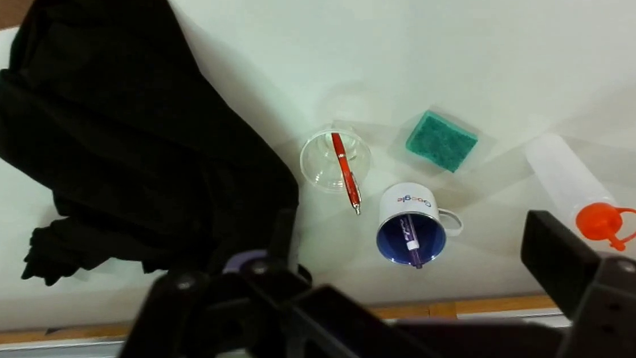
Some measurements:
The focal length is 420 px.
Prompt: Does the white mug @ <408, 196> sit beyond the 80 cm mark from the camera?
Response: Nope

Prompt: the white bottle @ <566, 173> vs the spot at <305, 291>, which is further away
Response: white bottle @ <566, 173>

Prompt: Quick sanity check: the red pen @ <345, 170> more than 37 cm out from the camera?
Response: Yep

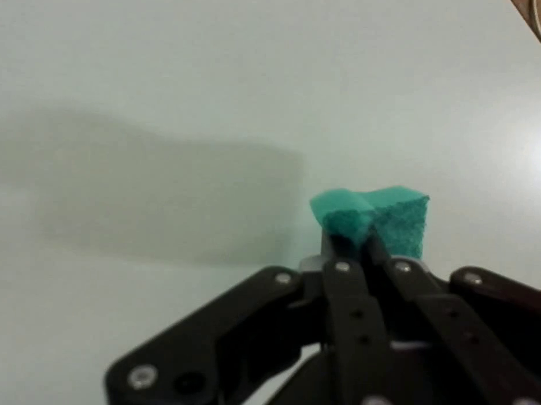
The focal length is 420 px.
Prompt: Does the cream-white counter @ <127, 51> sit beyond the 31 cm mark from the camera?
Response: Nope

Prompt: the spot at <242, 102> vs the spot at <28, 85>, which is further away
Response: spot at <242, 102>

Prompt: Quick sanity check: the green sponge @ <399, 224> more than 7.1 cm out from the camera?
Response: Yep

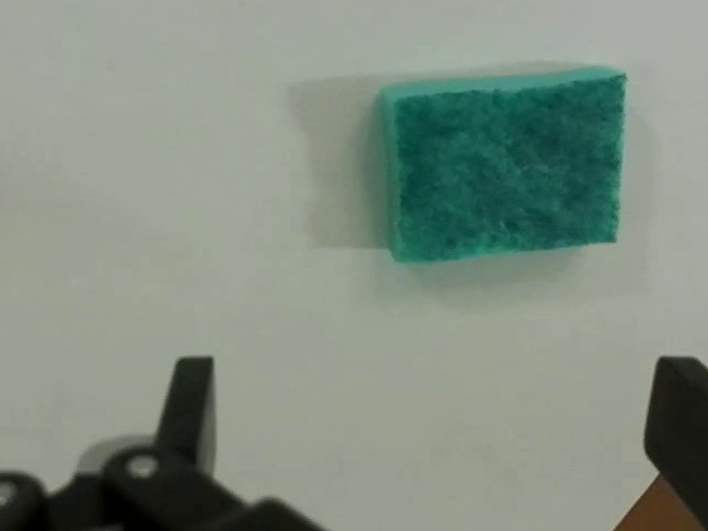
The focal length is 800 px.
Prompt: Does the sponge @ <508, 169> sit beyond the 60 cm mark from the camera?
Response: Nope

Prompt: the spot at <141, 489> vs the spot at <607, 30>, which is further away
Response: spot at <607, 30>

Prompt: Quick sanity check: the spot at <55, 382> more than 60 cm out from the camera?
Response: Nope

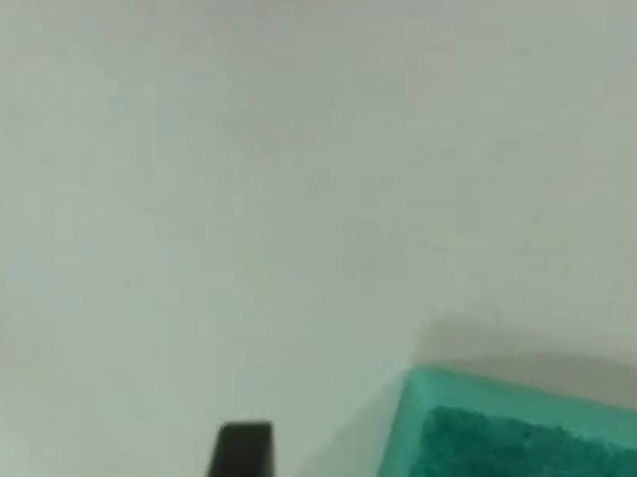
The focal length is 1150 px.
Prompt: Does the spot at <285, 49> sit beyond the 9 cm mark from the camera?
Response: Yep

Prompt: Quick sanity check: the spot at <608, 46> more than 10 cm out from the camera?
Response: Yep

